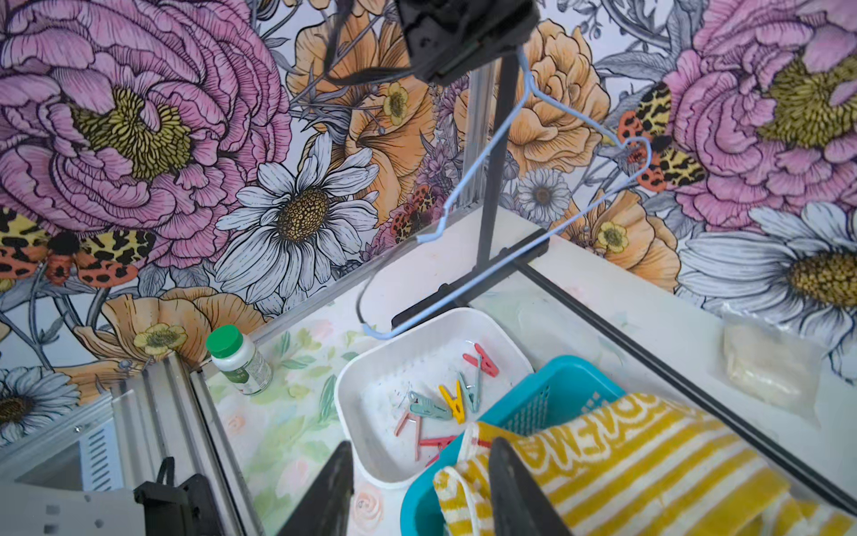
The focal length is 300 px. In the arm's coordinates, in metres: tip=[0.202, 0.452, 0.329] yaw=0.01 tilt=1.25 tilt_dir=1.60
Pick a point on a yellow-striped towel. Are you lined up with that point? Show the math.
Yellow-striped towel: at (644, 467)
Where the gripper would land if lowered vertically: below the image
Gap right in the image ≈ 0.192 m
Gap up in the image ≈ 0.051 m
Image right, in the arm's axes = (cos(yaw), sin(yaw)) = (cos(0.01), sin(0.01)) = (1.000, 0.010)
Image up, in the arm's axes = (-sin(yaw), cos(yaw)) = (-0.010, 1.000)
Move = gap right × image right + gap up × image up = 0.192 × (1.000, 0.010) + 0.051 × (-0.010, 1.000) = (0.191, 0.053) m
Goal = tip + move = (0.202, 0.452) + (0.191, 0.053) = (0.393, 0.505) m
Distance to move = √(0.191² + 0.053²) = 0.198 m
Lined up (within 0.02 m)? 0.198 ≥ 0.02, so no
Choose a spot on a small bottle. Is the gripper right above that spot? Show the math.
Small bottle: at (239, 360)
Where the gripper would land if lowered vertically: below the image
Gap right in the image ≈ -0.249 m
Gap up in the image ≈ 0.174 m
Image right, in the arm's axes = (cos(yaw), sin(yaw)) = (cos(0.01), sin(0.01)) = (1.000, 0.010)
Image up, in the arm's axes = (-sin(yaw), cos(yaw)) = (-0.010, 1.000)
Move = gap right × image right + gap up × image up = -0.249 × (1.000, 0.010) + 0.174 × (-0.010, 1.000) = (-0.251, 0.172) m
Goal = tip + move = (0.202, 0.452) + (-0.251, 0.172) = (-0.049, 0.624) m
Distance to move = √((-0.251)² + 0.172²) = 0.304 m
Lined up (within 0.02 m)? 0.304 ≥ 0.02, so no
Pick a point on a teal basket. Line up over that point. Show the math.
Teal basket: at (569, 387)
Where the gripper would land if lowered vertically: below the image
Gap right in the image ≈ 0.165 m
Gap up in the image ≈ 0.140 m
Image right, in the arm's axes = (cos(yaw), sin(yaw)) = (cos(0.01), sin(0.01)) = (1.000, 0.010)
Image up, in the arm's axes = (-sin(yaw), cos(yaw)) = (-0.010, 1.000)
Move = gap right × image right + gap up × image up = 0.165 × (1.000, 0.010) + 0.140 × (-0.010, 1.000) = (0.164, 0.142) m
Goal = tip + move = (0.202, 0.452) + (0.164, 0.142) = (0.366, 0.594) m
Distance to move = √(0.164² + 0.142²) = 0.217 m
Lined up before moving (within 0.02 m)? 0.217 ≥ 0.02, so no
